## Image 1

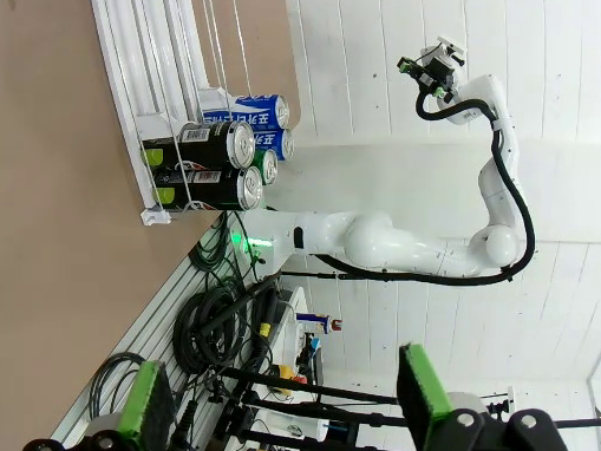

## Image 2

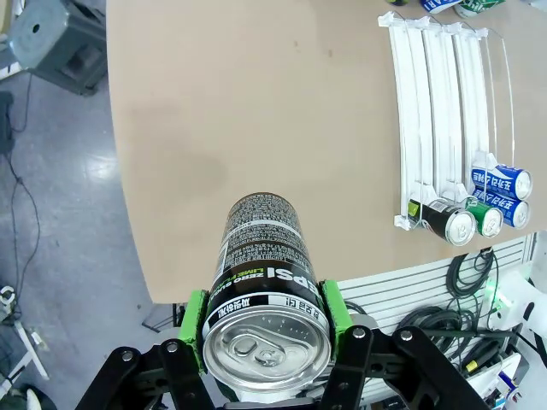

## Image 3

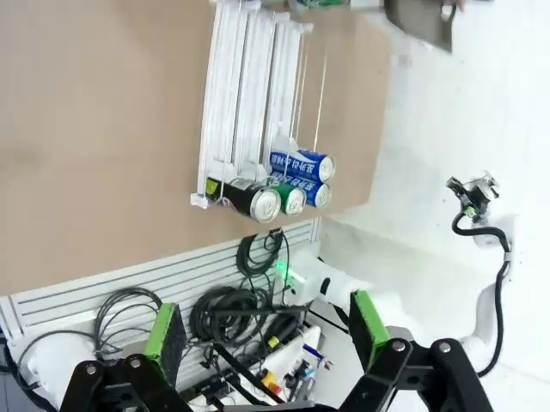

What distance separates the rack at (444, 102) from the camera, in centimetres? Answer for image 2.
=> 48.9 cm.
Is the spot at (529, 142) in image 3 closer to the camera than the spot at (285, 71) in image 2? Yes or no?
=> No.
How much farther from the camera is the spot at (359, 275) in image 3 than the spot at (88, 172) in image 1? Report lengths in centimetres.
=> 173.1 cm.
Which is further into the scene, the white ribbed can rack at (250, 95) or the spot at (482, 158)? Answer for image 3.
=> The spot at (482, 158).
